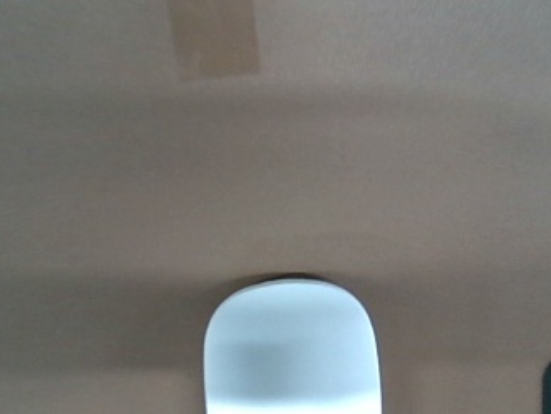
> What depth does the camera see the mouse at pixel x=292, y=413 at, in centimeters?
21.2 cm
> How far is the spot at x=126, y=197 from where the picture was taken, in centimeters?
20.2 cm
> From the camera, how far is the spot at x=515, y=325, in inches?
8.8 in
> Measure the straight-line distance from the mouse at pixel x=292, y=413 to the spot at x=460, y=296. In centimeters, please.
6.9 cm
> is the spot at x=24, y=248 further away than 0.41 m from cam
no
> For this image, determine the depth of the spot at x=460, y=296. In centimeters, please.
21.8 cm
